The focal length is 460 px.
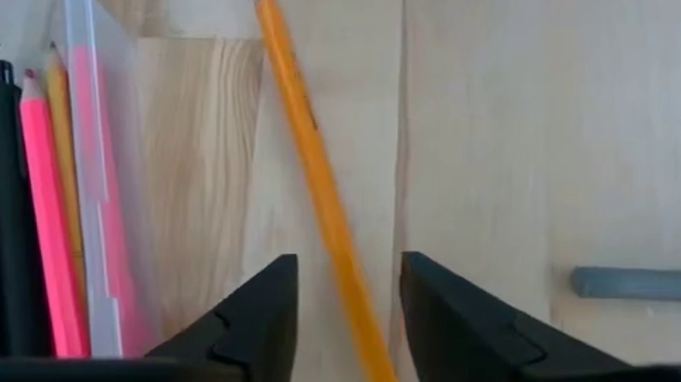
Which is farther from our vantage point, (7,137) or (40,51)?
(40,51)

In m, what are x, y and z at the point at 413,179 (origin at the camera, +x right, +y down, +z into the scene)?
(0.022, -0.003, 0.138)

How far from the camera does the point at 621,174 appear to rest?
136 mm

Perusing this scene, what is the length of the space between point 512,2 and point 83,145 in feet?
0.457

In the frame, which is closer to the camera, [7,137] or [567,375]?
[567,375]

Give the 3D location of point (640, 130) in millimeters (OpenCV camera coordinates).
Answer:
(88, -18, 139)

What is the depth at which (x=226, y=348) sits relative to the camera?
0.200 feet

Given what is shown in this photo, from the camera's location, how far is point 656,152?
0.137 m

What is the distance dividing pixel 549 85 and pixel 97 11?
0.485ft

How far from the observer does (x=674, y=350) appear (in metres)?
0.126

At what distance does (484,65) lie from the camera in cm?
14.5

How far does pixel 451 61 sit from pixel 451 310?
9.3 cm

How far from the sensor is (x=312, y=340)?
5.09 inches

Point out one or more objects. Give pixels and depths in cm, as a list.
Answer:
- box [88,106]: 13.2 cm

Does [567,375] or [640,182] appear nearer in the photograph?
[567,375]

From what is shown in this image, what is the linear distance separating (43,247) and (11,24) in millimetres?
87

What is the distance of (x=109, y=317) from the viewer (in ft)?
0.387

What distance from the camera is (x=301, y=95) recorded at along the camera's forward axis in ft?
0.465
